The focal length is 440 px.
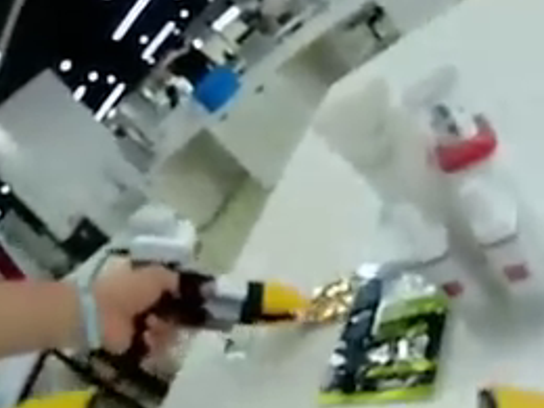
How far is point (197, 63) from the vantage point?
4864 millimetres

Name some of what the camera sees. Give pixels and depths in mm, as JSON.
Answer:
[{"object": "green sachet", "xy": [388, 340], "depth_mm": 347}, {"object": "gold sachet", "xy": [344, 298], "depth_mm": 444}]

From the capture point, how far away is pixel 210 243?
3.504m

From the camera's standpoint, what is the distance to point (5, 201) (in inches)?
182.05

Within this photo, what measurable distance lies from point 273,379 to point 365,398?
13.6cm

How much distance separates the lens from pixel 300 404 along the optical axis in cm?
37.1

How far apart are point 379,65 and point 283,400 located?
0.830 metres

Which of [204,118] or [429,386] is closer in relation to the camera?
[429,386]

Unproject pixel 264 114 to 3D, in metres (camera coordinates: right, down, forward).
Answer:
(-0.050, -0.595, 2.855)

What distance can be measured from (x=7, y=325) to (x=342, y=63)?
322.8 centimetres

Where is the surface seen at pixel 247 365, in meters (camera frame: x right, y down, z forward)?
(-0.029, 0.187, 0.484)

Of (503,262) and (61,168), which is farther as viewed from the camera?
(61,168)

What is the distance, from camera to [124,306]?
38.6 centimetres

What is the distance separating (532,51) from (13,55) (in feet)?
15.508

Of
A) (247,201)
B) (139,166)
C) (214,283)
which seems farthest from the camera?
(139,166)

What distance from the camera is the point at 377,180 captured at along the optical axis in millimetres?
278

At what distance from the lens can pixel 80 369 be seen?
1469 mm

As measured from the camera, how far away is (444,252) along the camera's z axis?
25.4 centimetres
